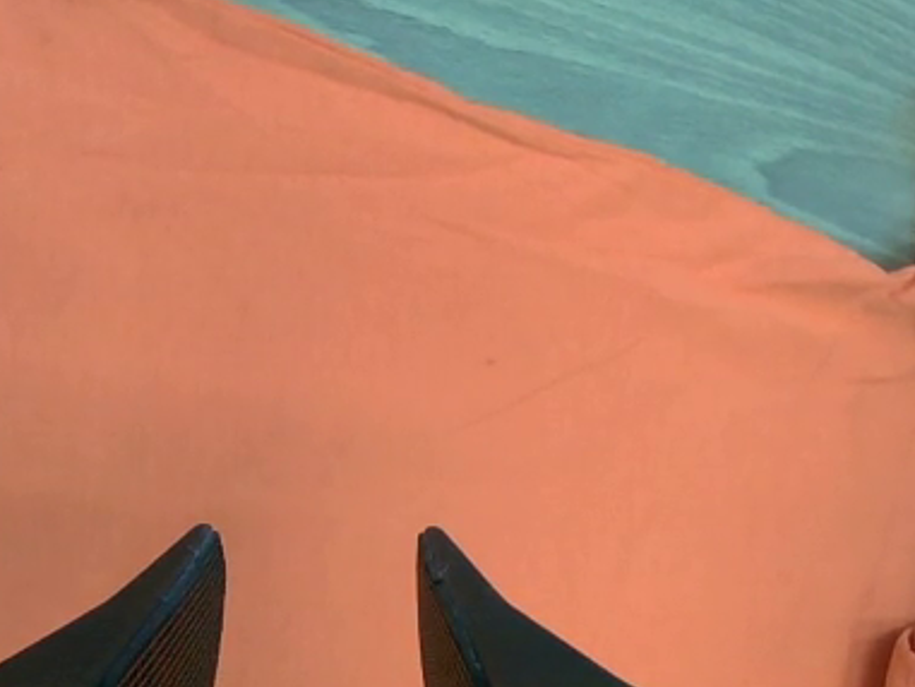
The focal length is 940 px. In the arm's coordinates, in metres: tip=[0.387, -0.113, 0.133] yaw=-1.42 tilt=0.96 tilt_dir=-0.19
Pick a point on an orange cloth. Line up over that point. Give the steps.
Orange cloth: at (104, 263)
Going straight down, the gripper lands at: (147, 504)
Error right in the image ≈ -0.012 m
Error up in the image ≈ 0.063 m
Image right, in the arm's axes = (cos(yaw), sin(yaw)) = (cos(-1.42), sin(-1.42)) = (0.150, -0.989)
Image up, in the arm's axes = (-sin(yaw), cos(yaw)) = (0.989, 0.150)
Move = error right × image right + error up × image up = -0.012 × (0.150, -0.989) + 0.063 × (0.989, 0.150) = (0.061, 0.021) m
Target = tip + move = (0.387, -0.113) + (0.061, 0.021) = (0.448, -0.092) m
Length of the move = √(0.061² + 0.021²) = 0.065 m
Lined up already (within 0.02 m)? 0.065 ≥ 0.02, so no
